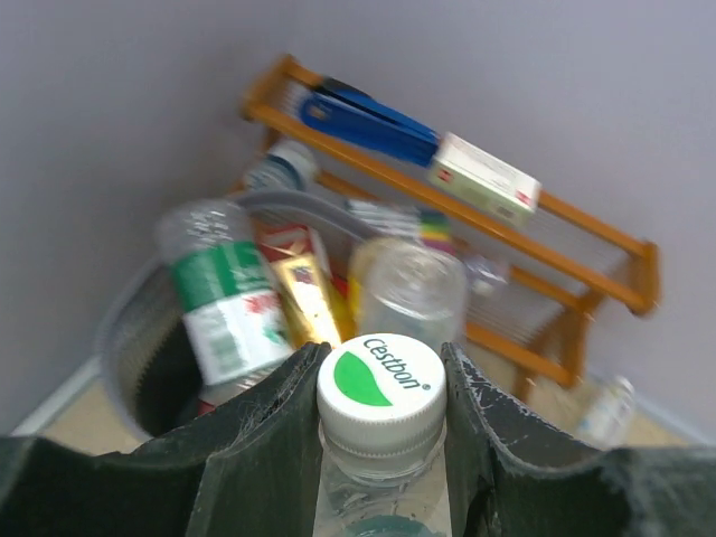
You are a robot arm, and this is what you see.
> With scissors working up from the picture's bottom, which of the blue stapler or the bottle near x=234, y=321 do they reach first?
The bottle
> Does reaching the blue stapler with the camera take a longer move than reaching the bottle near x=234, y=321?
Yes
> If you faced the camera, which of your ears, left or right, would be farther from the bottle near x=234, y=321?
Left
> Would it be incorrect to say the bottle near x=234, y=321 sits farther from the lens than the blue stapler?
Yes
